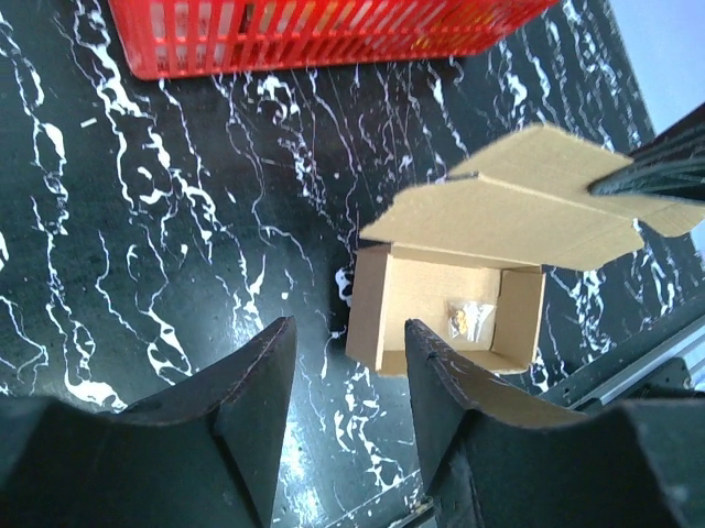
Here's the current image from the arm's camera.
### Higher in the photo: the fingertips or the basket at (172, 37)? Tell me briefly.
In the photo, the basket at (172, 37) appears higher than the fingertips.

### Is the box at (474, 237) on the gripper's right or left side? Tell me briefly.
The box at (474, 237) lies to the gripper's right.

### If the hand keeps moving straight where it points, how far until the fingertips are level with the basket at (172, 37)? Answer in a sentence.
The remaining forward travel before the fingers are even with the basket at (172, 37) is 8.9 inches.

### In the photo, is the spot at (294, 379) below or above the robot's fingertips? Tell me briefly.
The spot at (294, 379) appears below the robot's fingertips in the photo.

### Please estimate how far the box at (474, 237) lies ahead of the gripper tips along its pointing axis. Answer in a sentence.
Only counting the approach direction, the box at (474, 237) is forward of the fingertip plane by 5.6 inches.

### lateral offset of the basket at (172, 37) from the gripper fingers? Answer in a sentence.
The left/right gap between the gripper fingers and the basket at (172, 37) measures 4.9 inches left.

